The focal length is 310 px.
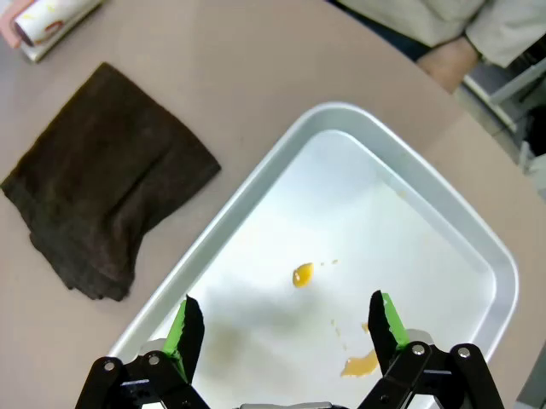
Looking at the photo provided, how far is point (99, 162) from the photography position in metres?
0.23

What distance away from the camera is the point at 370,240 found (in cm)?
26.4

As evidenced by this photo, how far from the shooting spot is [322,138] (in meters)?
0.27

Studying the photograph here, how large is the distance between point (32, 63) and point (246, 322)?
36.1 cm

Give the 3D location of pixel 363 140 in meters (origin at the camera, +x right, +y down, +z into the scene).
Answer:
(0.083, -0.064, 0.272)

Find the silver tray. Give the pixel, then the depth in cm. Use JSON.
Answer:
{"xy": [256, 214], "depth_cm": 25.2}

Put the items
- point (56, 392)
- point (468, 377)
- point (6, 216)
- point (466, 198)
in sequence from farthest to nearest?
1. point (466, 198)
2. point (6, 216)
3. point (56, 392)
4. point (468, 377)

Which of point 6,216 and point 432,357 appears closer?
point 432,357

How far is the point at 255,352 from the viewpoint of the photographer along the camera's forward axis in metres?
0.23

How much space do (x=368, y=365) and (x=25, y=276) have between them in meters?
0.32

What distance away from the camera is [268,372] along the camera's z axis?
233mm

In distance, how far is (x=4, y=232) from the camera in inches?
8.64

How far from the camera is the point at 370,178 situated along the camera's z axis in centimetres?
27.4

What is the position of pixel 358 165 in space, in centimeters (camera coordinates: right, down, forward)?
(7.8, -4.0, 27.4)

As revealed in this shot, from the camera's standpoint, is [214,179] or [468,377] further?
[214,179]

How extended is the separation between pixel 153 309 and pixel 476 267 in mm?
308

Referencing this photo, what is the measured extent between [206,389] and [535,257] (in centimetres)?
40.7

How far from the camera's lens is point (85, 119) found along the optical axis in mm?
242

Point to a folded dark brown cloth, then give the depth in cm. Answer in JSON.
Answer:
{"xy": [102, 214], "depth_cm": 22.4}
